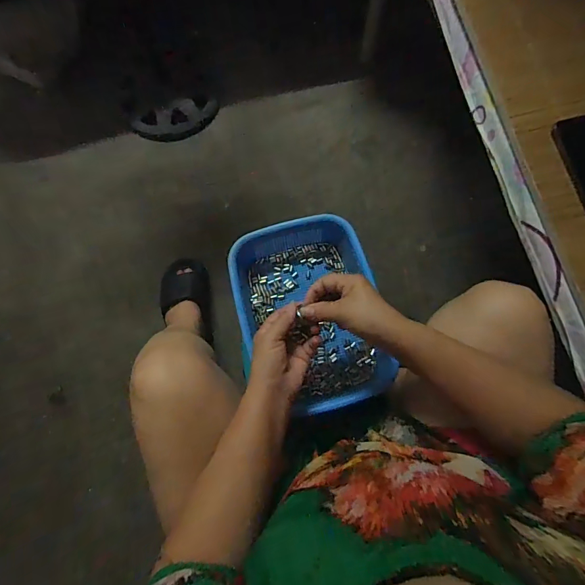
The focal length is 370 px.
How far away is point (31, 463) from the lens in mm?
848

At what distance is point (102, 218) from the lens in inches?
39.40

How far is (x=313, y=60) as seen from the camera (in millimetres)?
985

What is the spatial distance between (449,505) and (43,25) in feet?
4.06

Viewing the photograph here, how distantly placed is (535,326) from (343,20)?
870 mm

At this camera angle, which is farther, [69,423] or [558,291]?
[69,423]

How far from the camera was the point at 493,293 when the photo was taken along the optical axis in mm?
464

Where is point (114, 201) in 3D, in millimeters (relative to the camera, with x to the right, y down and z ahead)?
(-481, -246, 1006)

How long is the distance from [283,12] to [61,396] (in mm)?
1082

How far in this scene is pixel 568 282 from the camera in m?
0.51

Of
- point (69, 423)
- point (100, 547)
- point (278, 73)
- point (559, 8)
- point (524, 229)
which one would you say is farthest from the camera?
point (278, 73)

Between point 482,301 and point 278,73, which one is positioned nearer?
point 482,301

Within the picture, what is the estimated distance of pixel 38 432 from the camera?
868mm

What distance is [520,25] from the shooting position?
23.76 inches

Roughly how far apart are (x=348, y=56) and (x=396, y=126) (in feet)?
0.73

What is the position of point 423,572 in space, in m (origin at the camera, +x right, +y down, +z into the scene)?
(0.081, 0.174, 0.230)

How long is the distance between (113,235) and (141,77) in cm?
40.9

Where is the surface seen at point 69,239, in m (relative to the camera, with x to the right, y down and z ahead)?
(-0.587, -0.139, 0.980)

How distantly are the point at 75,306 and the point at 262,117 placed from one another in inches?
28.47

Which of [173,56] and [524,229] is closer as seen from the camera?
[524,229]

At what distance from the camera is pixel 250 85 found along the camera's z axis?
101.6 cm

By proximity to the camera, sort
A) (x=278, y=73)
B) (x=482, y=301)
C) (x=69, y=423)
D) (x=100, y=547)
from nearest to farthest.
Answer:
1. (x=482, y=301)
2. (x=100, y=547)
3. (x=69, y=423)
4. (x=278, y=73)

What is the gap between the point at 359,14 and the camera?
2.937 ft
